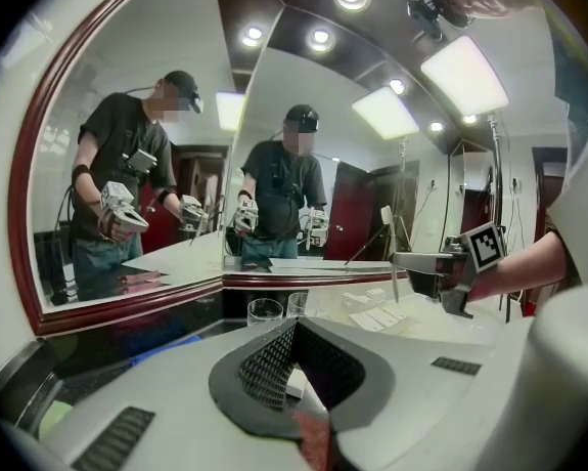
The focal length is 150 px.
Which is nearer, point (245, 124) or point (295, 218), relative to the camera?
point (295, 218)

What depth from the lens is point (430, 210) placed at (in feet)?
4.19

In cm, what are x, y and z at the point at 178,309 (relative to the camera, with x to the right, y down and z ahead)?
(-23.5, 14.9, 25.1)

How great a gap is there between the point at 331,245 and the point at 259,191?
1285 mm

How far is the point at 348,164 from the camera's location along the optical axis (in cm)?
187.6

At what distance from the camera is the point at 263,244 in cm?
100.3

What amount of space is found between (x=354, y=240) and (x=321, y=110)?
5.350 ft

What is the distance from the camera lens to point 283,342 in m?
0.08

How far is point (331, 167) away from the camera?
6.960ft

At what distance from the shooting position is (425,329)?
37.0cm

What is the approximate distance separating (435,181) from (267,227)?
174.4cm

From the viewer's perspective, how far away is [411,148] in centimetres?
140.4

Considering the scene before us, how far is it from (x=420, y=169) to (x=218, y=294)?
6.992 feet

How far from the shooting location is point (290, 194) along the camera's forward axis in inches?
39.24

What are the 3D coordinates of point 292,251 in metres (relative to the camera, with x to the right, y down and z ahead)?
(-0.008, 0.112, 1.082)

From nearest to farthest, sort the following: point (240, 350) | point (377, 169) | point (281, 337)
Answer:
point (240, 350)
point (281, 337)
point (377, 169)

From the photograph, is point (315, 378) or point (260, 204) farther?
point (260, 204)

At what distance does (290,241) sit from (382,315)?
76.5 centimetres

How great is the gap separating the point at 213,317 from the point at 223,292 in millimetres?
72

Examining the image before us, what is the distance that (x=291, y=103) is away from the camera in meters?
1.24

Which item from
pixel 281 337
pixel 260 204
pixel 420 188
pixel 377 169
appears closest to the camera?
pixel 281 337

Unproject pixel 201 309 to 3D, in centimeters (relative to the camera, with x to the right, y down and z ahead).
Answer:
(-21.1, 16.8, 30.1)

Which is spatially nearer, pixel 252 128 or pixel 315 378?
pixel 315 378
